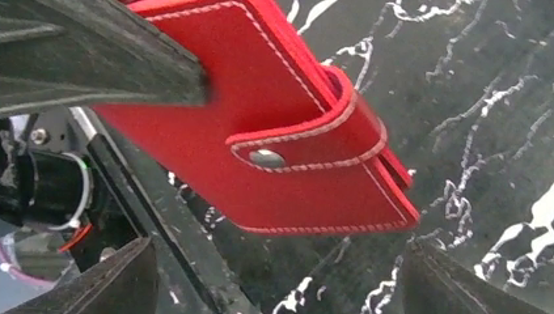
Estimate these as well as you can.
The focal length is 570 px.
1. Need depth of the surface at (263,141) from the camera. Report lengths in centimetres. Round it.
About 15 cm
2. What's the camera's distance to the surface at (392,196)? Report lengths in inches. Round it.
About 6 in
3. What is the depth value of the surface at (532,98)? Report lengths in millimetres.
About 307 mm
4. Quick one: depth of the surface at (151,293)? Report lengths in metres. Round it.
About 0.14 m
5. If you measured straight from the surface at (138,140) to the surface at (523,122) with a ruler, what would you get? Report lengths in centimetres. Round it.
About 22 cm
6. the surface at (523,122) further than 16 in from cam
No
